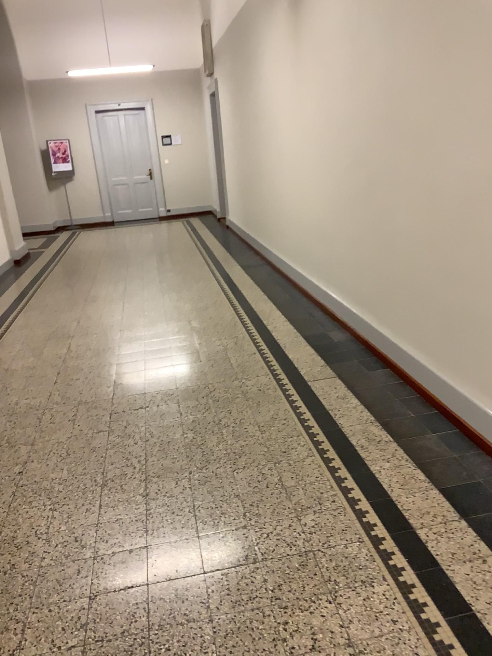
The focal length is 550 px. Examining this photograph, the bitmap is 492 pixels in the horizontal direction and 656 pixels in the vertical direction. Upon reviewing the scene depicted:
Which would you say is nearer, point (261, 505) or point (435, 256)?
point (261, 505)

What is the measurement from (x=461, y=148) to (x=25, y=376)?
3.11 m

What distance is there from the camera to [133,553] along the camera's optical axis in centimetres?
207

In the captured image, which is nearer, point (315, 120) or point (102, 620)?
point (102, 620)

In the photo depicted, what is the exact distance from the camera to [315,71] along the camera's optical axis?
432 cm

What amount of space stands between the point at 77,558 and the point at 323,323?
9.22 feet

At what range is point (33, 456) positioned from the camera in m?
2.82

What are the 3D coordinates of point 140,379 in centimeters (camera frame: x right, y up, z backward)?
(-69, -39, -364)

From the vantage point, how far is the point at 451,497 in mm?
2227

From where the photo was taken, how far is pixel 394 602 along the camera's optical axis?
5.76 feet

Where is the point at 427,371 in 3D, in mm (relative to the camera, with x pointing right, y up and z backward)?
(1022, -283, -3051)

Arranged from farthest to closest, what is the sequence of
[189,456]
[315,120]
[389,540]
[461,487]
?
1. [315,120]
2. [189,456]
3. [461,487]
4. [389,540]

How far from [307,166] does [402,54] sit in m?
1.90

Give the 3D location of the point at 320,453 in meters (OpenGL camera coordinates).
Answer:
(0.36, -0.64, -2.62)

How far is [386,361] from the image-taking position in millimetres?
3559

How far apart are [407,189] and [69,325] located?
10.5 ft

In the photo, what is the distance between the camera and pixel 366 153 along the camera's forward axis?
349 centimetres

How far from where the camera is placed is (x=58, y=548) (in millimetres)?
2133

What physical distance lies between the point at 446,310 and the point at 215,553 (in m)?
1.65

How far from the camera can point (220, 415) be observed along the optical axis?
3096 mm

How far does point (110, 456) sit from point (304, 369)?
140cm

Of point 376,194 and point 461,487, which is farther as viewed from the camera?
point 376,194

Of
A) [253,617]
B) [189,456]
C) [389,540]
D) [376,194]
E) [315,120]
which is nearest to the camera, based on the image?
[253,617]
